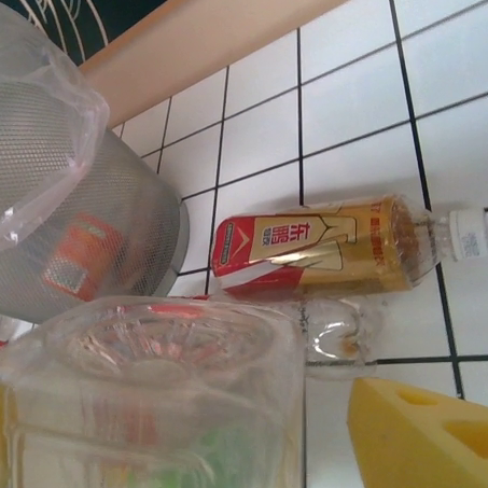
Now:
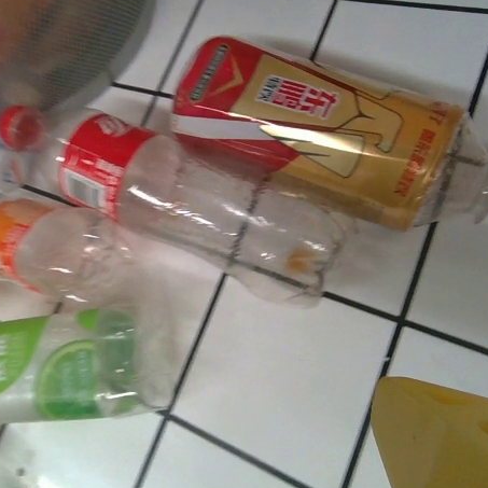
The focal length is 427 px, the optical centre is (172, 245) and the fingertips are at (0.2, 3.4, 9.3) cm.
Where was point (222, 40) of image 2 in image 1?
[228, 220]
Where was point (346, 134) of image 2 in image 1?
[324, 243]
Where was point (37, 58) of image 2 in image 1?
[124, 279]
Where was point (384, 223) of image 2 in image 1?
[390, 289]
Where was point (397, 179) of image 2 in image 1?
[372, 256]
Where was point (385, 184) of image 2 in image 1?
[367, 263]
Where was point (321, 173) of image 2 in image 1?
[325, 274]
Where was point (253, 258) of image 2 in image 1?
[317, 356]
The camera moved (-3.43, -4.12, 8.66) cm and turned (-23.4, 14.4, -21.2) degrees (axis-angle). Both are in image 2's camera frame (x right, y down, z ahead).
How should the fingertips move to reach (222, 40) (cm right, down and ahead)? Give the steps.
In image 1: (228, 220)
Lens distortion: small
Without the rotation = (228, 220) rotated by (23.4, -14.4, 21.2) degrees = (162, 38)
Shift in x = 162 − 222 = -60 px
Pixels from centre = 162 − 172 = -10 px
Depth = (focal length × move right − pixels from centre × move ahead) ÷ shift = (427 × (-3.43) − (-10) × 8.66) ÷ (-60) = (-1464.61 − (-86.6)) ÷ (-60) = -1378.01 ÷ (-60) = 23.0 cm
Right of the camera ≈ 2.7 cm
Down from the camera ≈ -11.2 cm
From the fingertips = (right, down, depth) − fingertips = (2.7, -11.2, 23.0) − (0.2, 3.4, 9.3) = (2.5, -14.6, 13.7) cm
Between the fingers? no
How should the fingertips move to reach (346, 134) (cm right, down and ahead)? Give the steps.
In image 1: (324, 243)
Lens distortion: small
Without the rotation = (324, 243) rotated by (23.4, -14.4, 21.2) degrees = (241, 105)
Shift in x = 241 − 346 = -105 px
Pixels from centre = 241 − 172 = 69 px
Depth = (focal length × move right − pixels from centre × move ahead) ÷ shift = (427 × (-3.43) − 69 × 8.66) ÷ (-105) = (-1464.61 − 597.54) ÷ (-105) = -2062.15 ÷ (-105) = 19.6 cm
Right of the camera ≈ 8.1 cm
Down from the camera ≈ -5.2 cm
From the fingertips = (right, down, depth) − fingertips = (8.1, -5.2, 19.6) − (0.2, 3.4, 9.3) = (7.9, -8.6, 10.3) cm
Between the fingers? no
